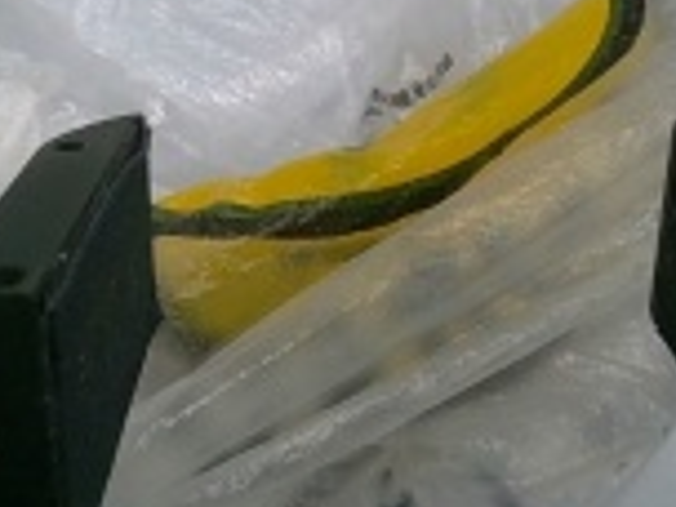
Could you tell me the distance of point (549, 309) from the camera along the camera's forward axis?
0.145 metres

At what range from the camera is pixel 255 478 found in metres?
0.126

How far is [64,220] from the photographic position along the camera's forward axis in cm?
8.1

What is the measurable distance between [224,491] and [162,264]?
33mm

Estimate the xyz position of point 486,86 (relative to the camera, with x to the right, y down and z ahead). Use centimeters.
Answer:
(2.4, -2.7, 15.6)

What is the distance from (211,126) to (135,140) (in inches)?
2.98

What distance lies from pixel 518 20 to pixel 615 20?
0.098 feet

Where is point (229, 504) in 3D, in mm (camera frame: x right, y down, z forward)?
(-15, 33, 132)

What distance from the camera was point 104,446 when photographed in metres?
0.087

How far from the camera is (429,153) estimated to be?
146mm

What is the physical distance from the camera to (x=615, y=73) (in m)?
0.157

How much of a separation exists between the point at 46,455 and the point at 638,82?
0.118 metres

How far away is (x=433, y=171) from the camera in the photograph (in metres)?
0.145

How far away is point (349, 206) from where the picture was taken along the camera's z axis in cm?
14.0

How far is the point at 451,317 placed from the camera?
141 mm

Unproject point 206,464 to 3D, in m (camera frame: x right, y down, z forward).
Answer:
(-0.017, 0.027, 0.125)
